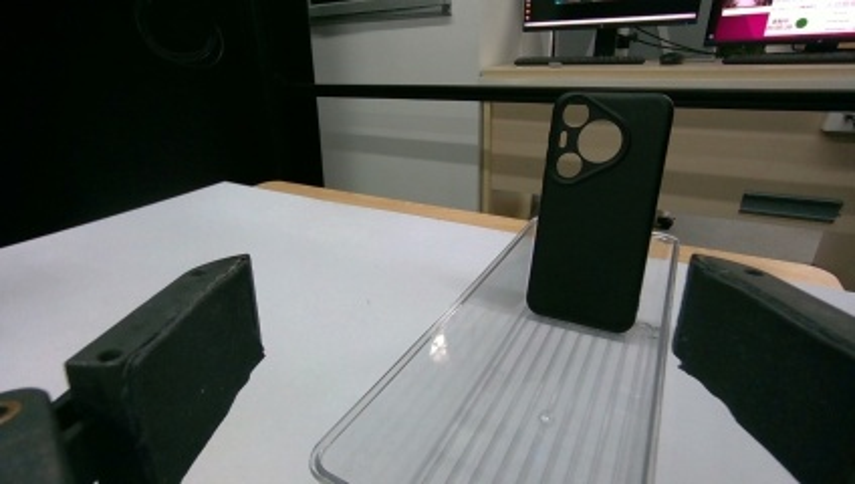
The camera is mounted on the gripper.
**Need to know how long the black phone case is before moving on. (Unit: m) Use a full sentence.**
Physically, the black phone case is about 0.163 meters in length.

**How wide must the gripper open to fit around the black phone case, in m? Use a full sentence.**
From the image, the width of the black phone case is estimated at 0.076 meters.

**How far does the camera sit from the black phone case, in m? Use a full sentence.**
Along the camera's viewing axis, the black phone case is 0.301 meters out.

